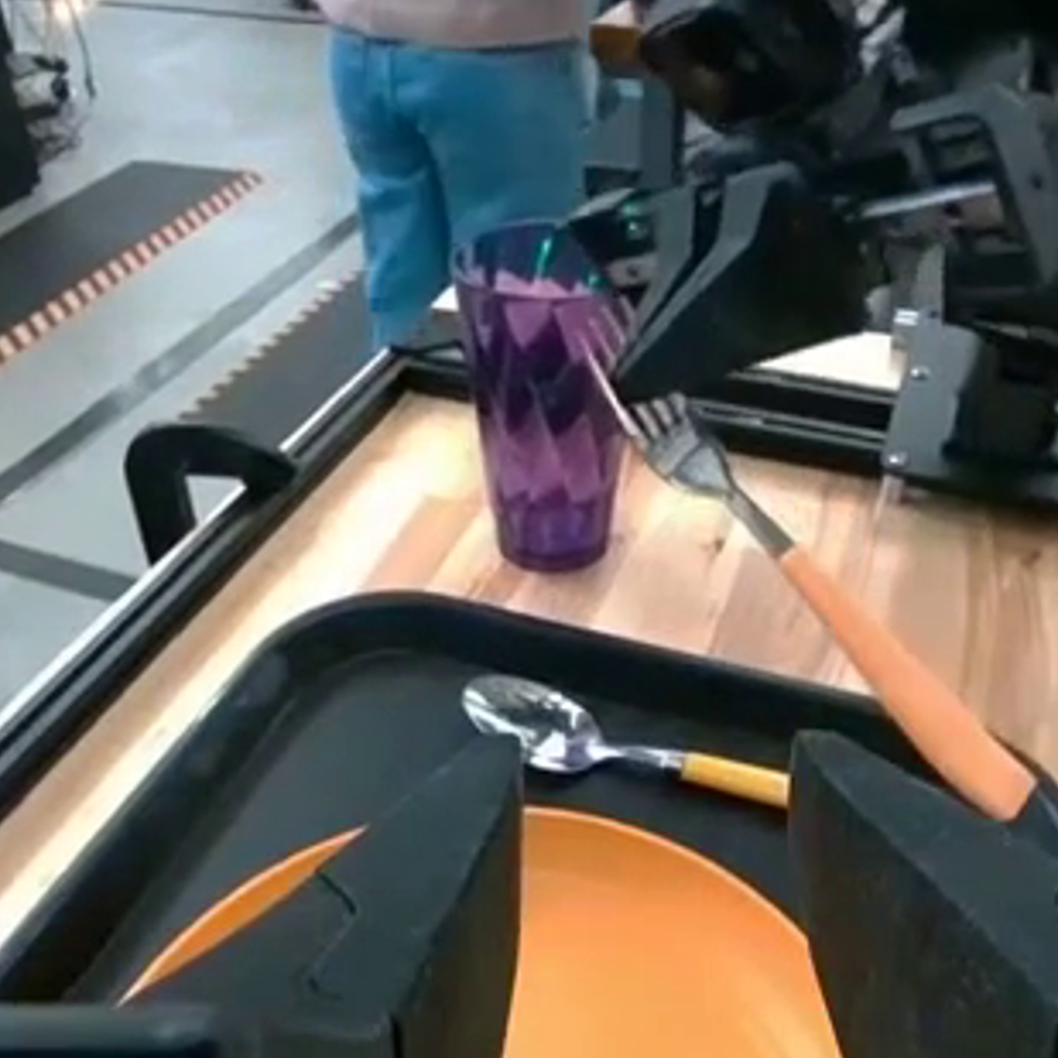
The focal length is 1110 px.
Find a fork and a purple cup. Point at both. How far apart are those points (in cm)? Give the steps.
Fork: at (679, 450), depth ≈ 34.3 cm
Purple cup: at (535, 299), depth ≈ 48.0 cm
Gap across the image ≈ 9.6 cm
Depth gap = 48.0 - 34.3 = 13.7 cm
Straight-line distance = sqrt(gap across the image^2 + depth gap^2) = sqrt(9.6^2 + 13.7^2) = 16.7 cm
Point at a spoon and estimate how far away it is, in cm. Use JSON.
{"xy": [511, 707], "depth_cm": 47.7}
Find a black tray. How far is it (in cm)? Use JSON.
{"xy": [330, 727], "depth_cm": 48.9}
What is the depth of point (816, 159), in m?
0.35
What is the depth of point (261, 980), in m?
0.06
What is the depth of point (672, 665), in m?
0.49
